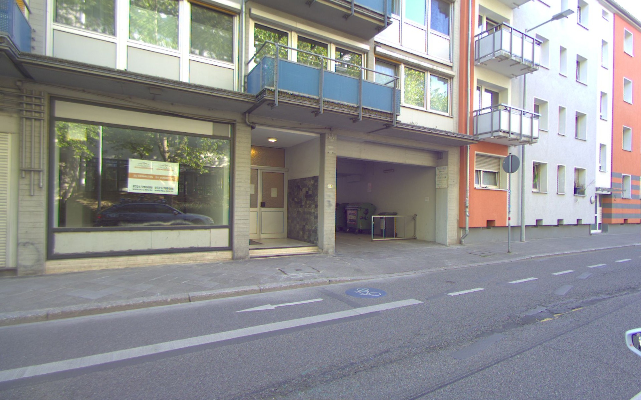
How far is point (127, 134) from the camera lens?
792 cm

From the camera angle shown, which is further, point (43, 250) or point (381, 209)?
point (381, 209)

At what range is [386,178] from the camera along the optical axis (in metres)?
15.1

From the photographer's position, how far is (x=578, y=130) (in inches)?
679

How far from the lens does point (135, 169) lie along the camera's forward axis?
7200 mm

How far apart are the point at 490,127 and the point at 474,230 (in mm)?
3855

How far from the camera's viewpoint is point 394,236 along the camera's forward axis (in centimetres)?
1333

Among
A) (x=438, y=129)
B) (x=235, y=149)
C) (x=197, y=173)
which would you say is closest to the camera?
(x=235, y=149)

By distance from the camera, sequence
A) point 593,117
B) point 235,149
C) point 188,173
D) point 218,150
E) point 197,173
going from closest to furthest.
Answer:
point 235,149 < point 218,150 < point 197,173 < point 188,173 < point 593,117

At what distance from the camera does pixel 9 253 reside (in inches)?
241

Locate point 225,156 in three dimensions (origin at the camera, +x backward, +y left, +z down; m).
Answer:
(-8.69, 2.58, -1.17)

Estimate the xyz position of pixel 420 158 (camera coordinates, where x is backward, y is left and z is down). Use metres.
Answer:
(-12.21, -3.63, -1.58)

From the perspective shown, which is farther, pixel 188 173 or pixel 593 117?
pixel 593 117

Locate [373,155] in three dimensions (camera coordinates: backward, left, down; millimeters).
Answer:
(-11039, -1703, -1509)

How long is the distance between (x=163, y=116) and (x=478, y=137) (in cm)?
991

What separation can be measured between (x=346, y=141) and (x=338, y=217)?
6577 mm

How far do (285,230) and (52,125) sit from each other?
689 cm

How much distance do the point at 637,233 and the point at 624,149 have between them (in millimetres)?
5229

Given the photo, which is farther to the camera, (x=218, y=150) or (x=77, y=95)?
(x=218, y=150)

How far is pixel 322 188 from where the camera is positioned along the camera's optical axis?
940 cm

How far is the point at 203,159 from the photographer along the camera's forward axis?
37.1 ft

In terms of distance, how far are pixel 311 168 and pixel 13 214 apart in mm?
6719

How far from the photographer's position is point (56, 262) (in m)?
6.47
